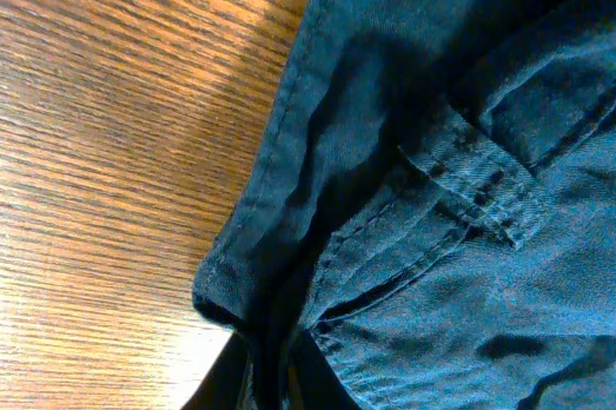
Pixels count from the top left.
axial distance tip to the cloth at [423, 273] (mm) = 6
sideways alignment to the cloth at [423, 273] (mm; use signs: + is left) = -38
in-hand camera vertical offset from the gripper axis to the cloth at [423, 273] (mm; positive means up) = 16
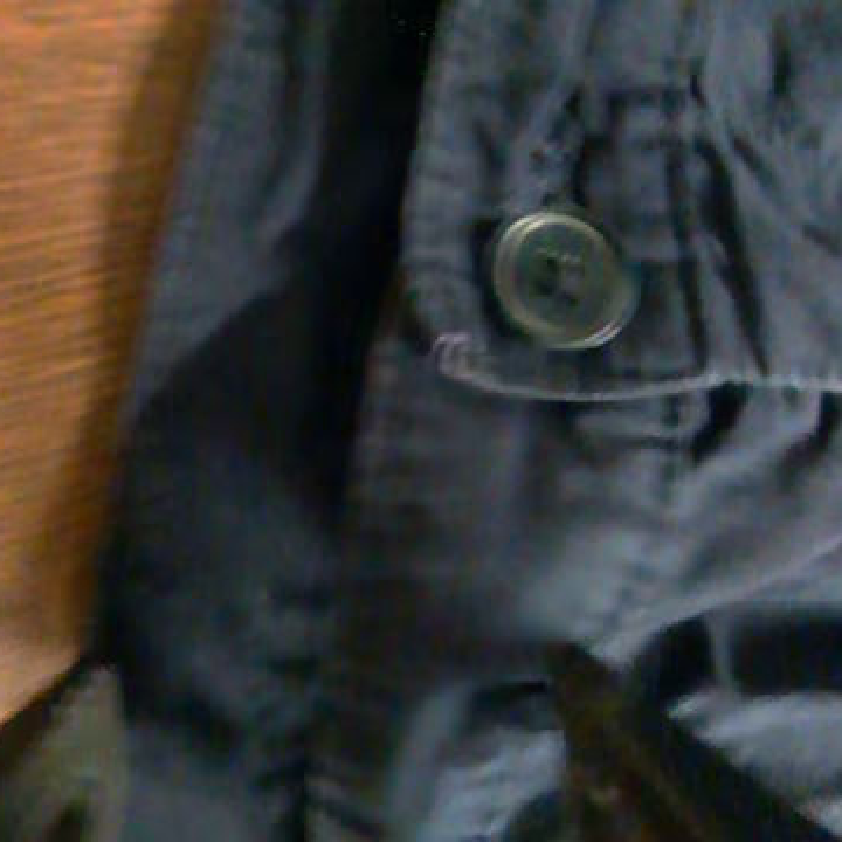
axial distance tip to the grey garment at [754, 499] (mm) = 46
sideways alignment to the grey garment at [754, 499] (mm; use signs: + is left) = -75
